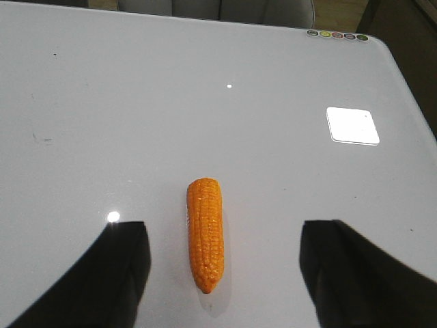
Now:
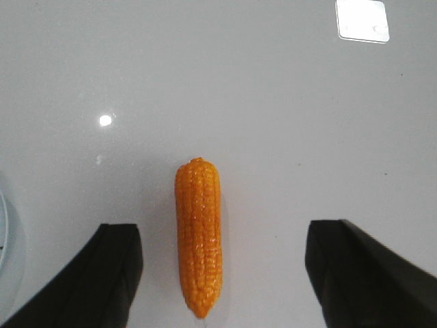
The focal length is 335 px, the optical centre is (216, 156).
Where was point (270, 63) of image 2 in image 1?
[258, 121]
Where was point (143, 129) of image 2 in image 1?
[162, 163]
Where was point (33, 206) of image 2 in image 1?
[76, 214]
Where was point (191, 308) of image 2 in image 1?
[198, 284]
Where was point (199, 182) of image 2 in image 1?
[205, 190]
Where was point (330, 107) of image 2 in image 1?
[305, 150]
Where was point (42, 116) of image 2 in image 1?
[87, 154]
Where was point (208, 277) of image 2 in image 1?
[213, 256]
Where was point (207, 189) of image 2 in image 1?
[211, 195]
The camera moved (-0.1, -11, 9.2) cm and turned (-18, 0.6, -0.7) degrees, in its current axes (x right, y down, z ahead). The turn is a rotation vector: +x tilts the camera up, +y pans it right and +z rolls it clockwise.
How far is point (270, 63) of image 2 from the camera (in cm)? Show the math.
In image 1: (258, 121)
Lens distortion: small
Without the rotation = (258, 121) rotated by (18, -0.6, 0.7) degrees = (259, 8)
Disparity in y = 8 - 63 = -55 px
Pixels from centre = 8 - 156 = -148 px
Depth = (focal length * move down - pixels from centre * move ahead) / disparity = (335 * (-11) - (-148) * 9.2) / (-55) = (-3685 - (-1361.6)) / (-55) = -2323.4 / (-55) = 42.2 cm
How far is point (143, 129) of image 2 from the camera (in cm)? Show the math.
In image 1: (162, 163)
Lens distortion: small
Without the rotation = (162, 163) rotated by (18, -0.6, 0.7) degrees = (156, 54)
Disparity in y = 54 - 129 = -75 px
Pixels from centre = 54 - 156 = -102 px
Depth = (focal length * move down - pixels from centre * move ahead) / disparity = (335 * (-11) - (-102) * 9.2) / (-75) = (-3685 - (-938.4)) / (-75) = -2746.6 / (-75) = 36.6 cm
